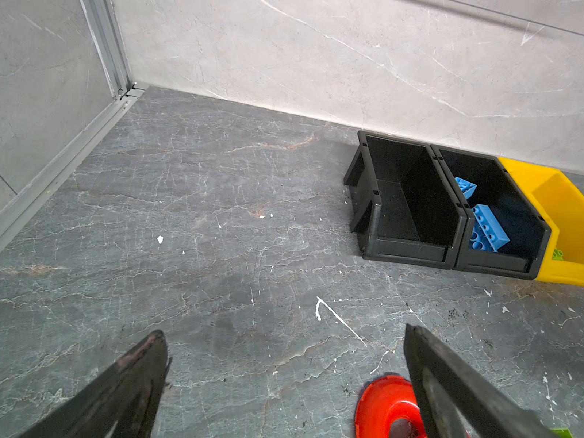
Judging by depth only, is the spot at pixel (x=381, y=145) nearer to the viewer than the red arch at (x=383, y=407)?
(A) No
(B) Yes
A
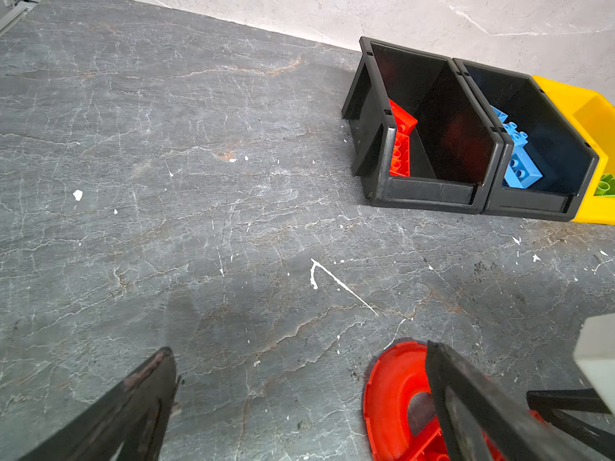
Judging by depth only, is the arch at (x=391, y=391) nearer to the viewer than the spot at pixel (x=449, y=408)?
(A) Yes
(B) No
B
